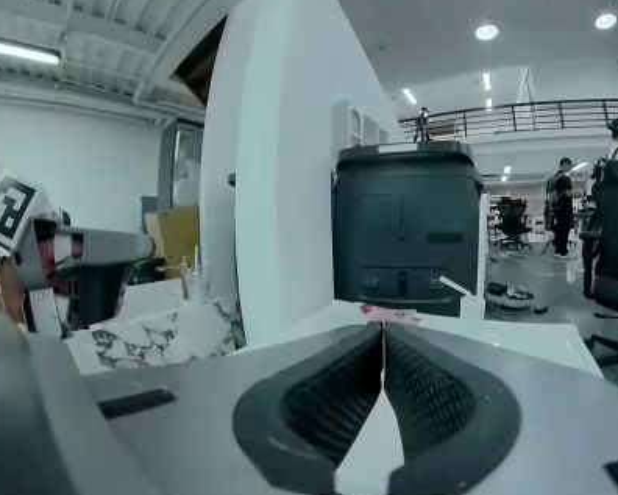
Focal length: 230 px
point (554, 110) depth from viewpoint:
273 centimeters
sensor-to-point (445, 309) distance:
71 centimeters
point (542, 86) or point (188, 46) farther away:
point (542, 86)
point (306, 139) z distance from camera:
70 centimeters
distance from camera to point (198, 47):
178 centimeters
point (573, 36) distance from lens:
160 centimeters
